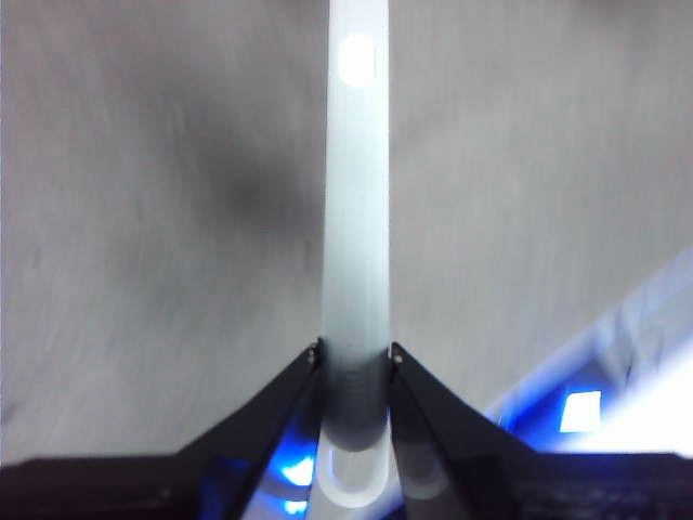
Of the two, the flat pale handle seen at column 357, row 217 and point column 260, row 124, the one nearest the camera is the flat pale handle seen at column 357, row 217.
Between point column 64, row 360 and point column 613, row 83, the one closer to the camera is point column 64, row 360.
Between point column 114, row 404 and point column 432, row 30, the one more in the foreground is point column 114, row 404.
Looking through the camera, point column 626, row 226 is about 13.7 inches away.
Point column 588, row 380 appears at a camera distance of 12.7 inches.
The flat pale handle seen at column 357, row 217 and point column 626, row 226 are 11.8 inches apart.
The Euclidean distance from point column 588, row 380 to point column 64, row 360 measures 13.3 inches.
